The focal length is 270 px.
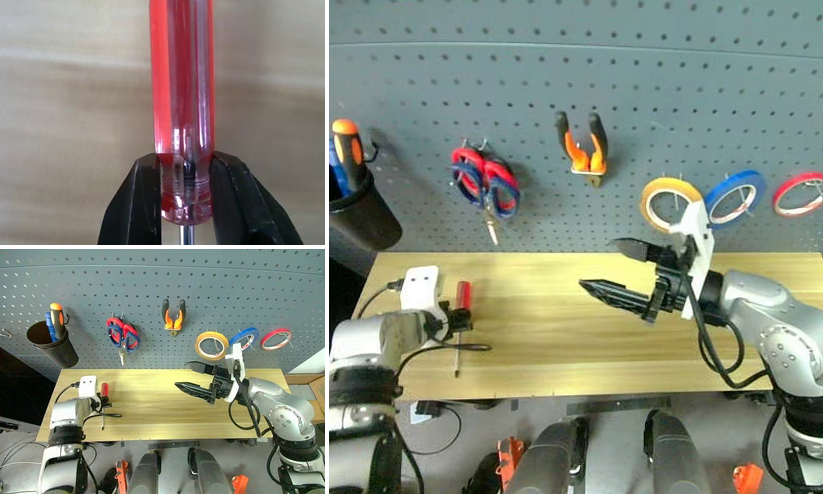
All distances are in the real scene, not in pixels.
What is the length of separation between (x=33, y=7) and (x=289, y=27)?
114 mm

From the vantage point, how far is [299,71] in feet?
0.385

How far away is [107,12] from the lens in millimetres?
117

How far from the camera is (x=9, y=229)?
0.117 meters

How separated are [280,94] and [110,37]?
0.078m

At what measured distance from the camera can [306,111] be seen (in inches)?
4.60

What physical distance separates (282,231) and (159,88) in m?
0.060

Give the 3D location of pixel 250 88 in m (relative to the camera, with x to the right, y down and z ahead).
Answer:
(0.039, -0.015, 0.117)

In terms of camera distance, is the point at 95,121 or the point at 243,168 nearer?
the point at 243,168

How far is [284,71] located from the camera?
11.7cm

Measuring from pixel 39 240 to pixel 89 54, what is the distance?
0.086 metres

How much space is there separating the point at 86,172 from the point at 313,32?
0.118m

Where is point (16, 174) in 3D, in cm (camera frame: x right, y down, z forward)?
(-6.6, 2.3, 11.7)

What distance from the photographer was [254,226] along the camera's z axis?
2.47 inches

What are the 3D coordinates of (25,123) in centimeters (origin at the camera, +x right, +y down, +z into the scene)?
(-6.1, 0.0, 11.8)

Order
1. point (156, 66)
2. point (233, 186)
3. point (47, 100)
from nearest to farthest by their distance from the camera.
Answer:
point (233, 186) → point (156, 66) → point (47, 100)

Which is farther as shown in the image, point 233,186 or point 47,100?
point 47,100

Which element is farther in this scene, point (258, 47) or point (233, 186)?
point (258, 47)

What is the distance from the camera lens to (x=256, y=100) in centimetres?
11.6

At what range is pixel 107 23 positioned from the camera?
117 mm

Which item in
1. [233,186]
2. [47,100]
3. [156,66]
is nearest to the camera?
[233,186]

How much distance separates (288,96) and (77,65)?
9.4 cm

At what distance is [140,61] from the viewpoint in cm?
11.6
